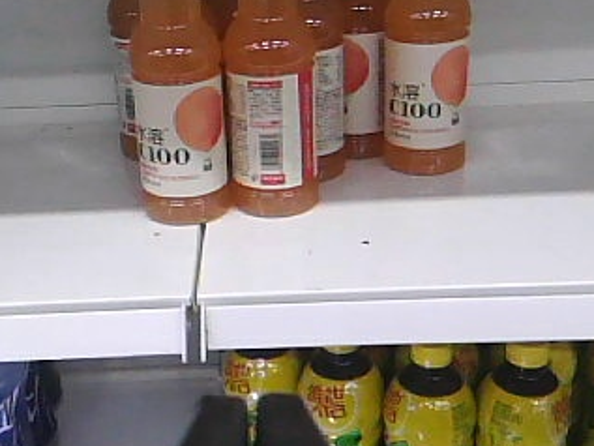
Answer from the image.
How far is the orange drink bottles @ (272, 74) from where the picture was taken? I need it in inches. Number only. 24.2
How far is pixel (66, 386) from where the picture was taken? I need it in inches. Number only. 38.2
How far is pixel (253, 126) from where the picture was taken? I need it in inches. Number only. 24.9
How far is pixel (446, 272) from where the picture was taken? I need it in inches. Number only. 22.9
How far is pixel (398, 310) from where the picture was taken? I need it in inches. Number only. 22.1
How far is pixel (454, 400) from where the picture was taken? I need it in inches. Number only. 26.7
